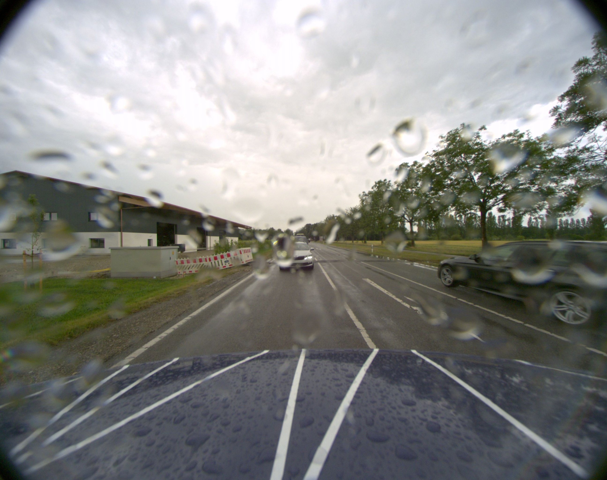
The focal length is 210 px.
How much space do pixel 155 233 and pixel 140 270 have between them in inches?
1003

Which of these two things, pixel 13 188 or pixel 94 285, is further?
pixel 13 188

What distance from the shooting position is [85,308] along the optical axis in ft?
23.5

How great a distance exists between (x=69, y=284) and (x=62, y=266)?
1151 cm

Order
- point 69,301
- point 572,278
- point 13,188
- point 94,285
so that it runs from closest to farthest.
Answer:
point 572,278 < point 69,301 < point 94,285 < point 13,188

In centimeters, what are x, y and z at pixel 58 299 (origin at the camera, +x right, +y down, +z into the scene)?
(-926, 213, 803)

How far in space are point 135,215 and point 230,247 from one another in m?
18.8

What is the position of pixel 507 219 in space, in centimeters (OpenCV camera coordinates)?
(1786, -198, 1875)

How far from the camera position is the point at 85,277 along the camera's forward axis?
1322 cm

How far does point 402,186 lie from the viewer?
2873 centimetres

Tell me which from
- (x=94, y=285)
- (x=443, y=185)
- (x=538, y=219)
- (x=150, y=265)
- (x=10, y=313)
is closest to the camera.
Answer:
(x=10, y=313)

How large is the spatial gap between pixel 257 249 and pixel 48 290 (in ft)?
88.9

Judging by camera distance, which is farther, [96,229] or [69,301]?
[96,229]

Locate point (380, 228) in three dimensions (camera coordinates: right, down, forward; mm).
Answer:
(16072, -2969, 45415)

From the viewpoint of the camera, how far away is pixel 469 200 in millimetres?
17787

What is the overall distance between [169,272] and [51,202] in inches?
1089

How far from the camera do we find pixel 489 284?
5.16m

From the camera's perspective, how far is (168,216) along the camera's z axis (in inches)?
1509

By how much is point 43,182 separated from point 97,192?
679 centimetres

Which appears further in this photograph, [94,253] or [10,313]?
[94,253]

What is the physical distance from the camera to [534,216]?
686 inches

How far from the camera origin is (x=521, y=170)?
53.9ft

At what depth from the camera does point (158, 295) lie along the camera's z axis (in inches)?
313
